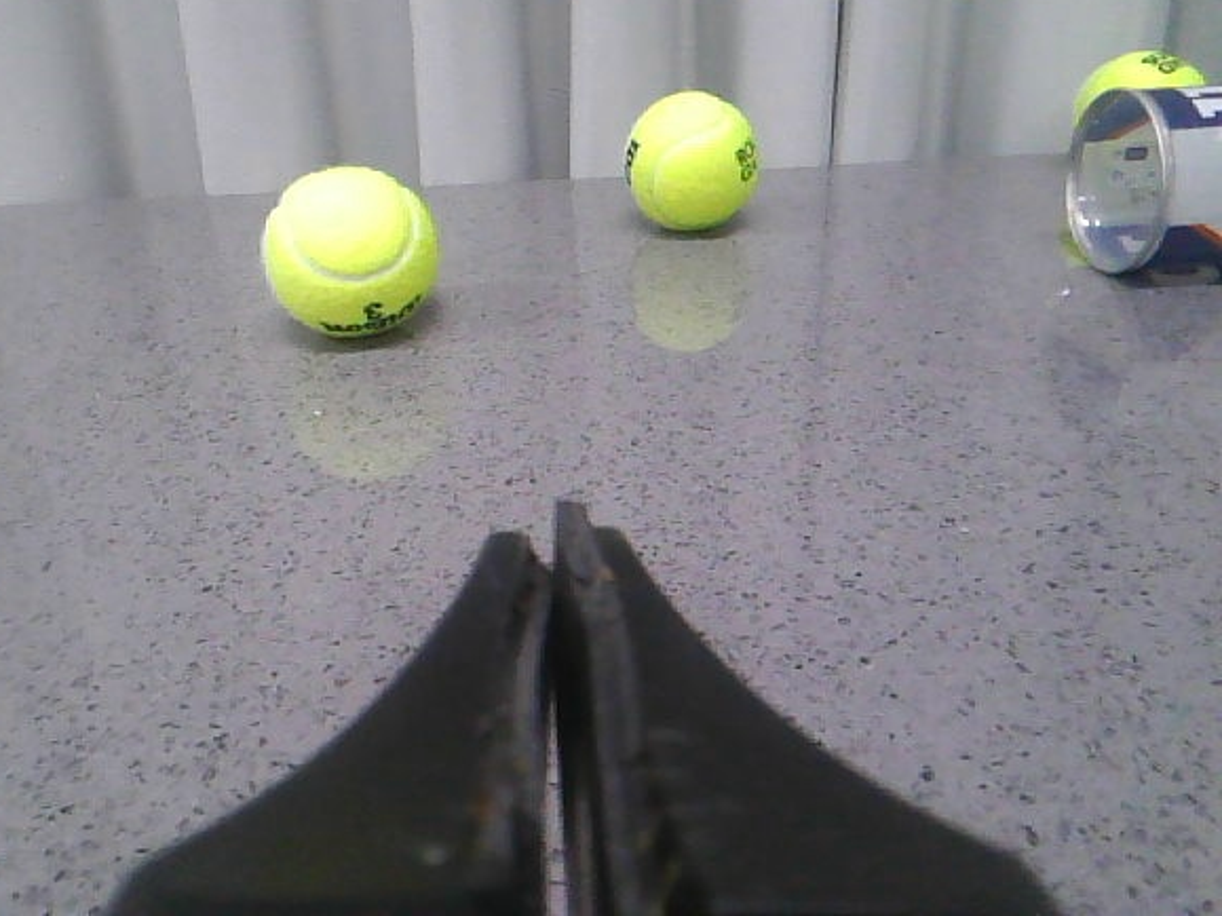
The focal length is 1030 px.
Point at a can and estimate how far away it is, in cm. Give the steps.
Pixel: (1144, 176)
Edge pixels: (1143, 91), (1143, 266)
Size in pixels = 266 - 91 = 175 px
True size ~ 7.1 cm
Depth = focal length * true size / size in pixels = 1030 * 7.1 / 175 = 41.8 cm
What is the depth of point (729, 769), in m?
0.070
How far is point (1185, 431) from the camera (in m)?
0.315
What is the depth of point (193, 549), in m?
0.282
